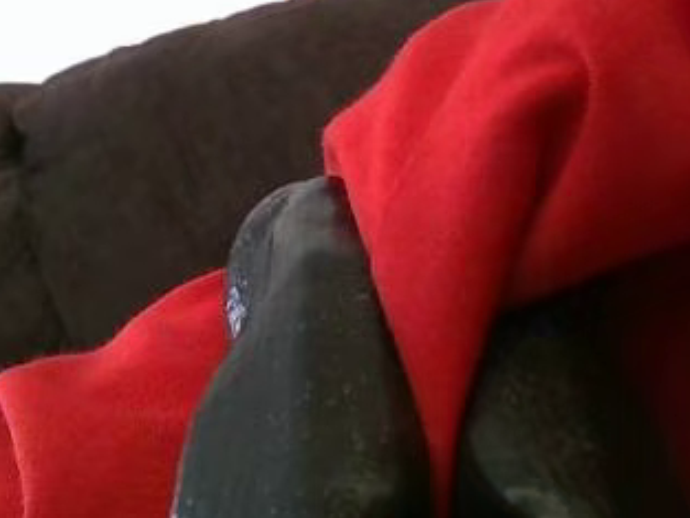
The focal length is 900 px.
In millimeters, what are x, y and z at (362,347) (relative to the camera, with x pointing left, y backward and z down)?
(-1, -59, 6)

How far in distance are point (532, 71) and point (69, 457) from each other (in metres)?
0.060

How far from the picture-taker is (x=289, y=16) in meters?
0.514

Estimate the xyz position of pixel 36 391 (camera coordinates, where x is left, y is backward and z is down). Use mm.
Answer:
(34, -100, 14)

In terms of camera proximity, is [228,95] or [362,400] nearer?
[362,400]

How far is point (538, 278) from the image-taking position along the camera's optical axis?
6.3cm

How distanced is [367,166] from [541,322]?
0.019m

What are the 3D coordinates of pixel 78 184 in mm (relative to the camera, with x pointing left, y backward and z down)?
(164, -551, -46)

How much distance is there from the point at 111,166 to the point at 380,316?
19.84 inches

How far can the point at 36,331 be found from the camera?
23.43 inches

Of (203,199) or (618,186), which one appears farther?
(203,199)

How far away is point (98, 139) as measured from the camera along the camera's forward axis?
542 mm

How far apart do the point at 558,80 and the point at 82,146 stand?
1.706 ft

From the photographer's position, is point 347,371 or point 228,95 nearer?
point 347,371

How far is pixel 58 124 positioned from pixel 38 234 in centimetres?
7.2

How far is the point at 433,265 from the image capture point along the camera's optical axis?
0.060m

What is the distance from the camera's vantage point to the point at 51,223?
1.853 feet

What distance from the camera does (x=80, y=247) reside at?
56.3 cm

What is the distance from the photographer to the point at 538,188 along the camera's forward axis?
62 mm

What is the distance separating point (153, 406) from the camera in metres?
0.095
